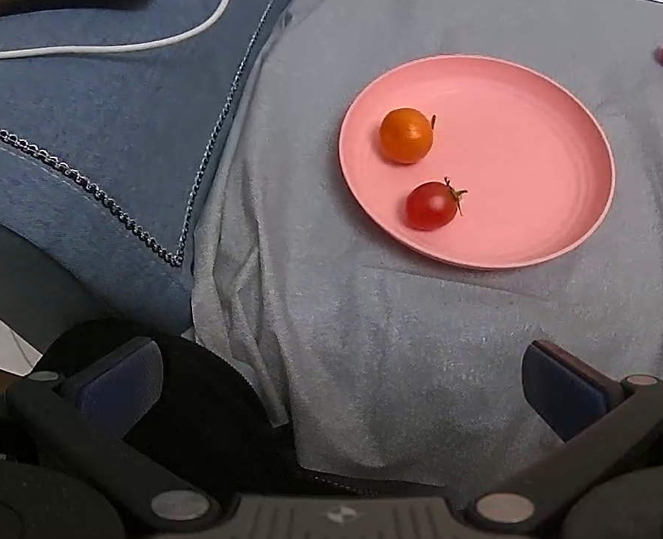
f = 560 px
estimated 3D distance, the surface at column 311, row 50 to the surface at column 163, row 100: 19 cm
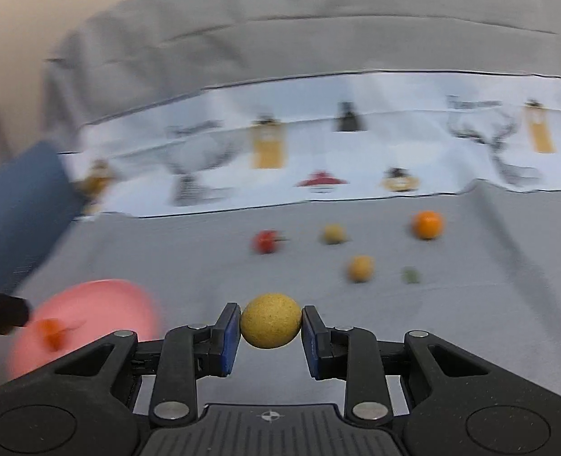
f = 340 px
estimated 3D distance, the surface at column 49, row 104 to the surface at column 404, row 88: 81 cm
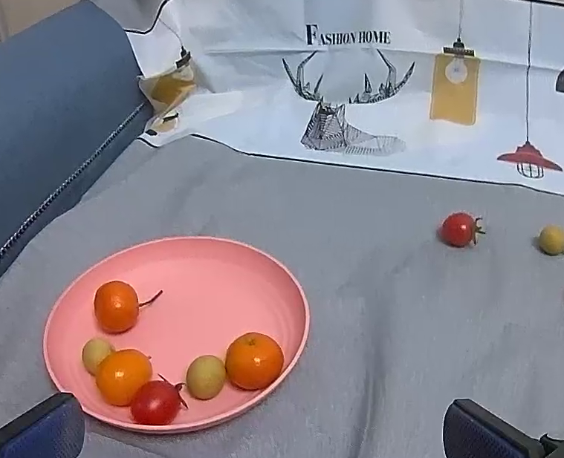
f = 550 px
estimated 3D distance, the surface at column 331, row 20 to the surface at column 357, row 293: 42 cm
